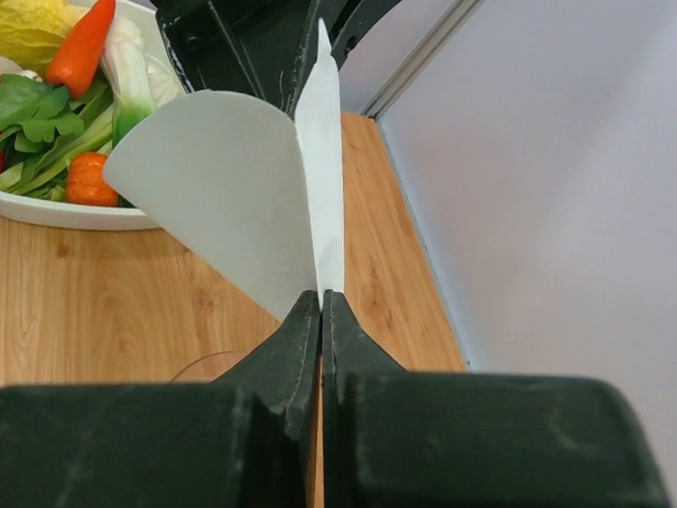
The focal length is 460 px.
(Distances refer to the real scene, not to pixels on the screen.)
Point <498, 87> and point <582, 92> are 0.144 m apart.
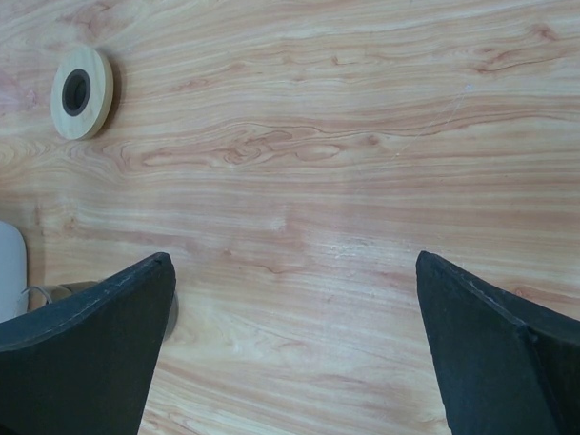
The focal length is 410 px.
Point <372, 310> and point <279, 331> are 0.095 m apart.
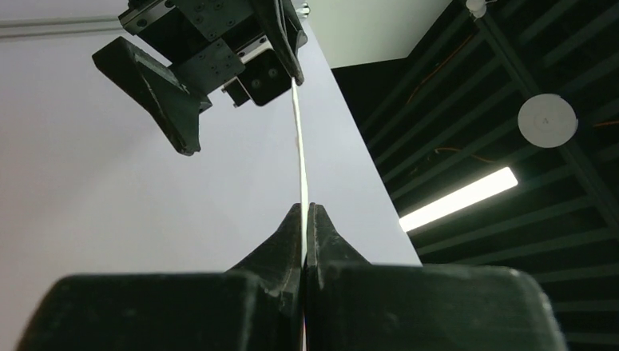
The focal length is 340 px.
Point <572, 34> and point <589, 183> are 0.931 m apart.
